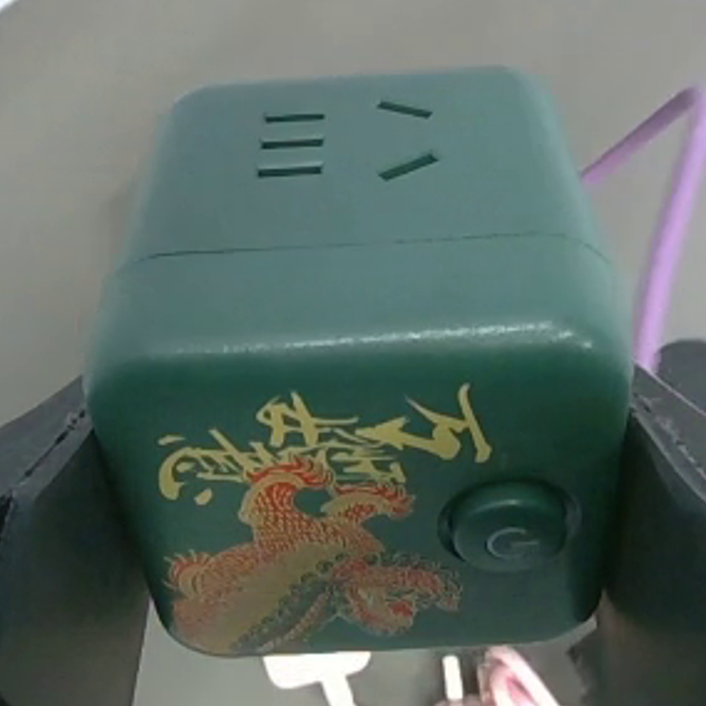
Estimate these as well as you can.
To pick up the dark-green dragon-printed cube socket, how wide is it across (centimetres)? 5.6 cm
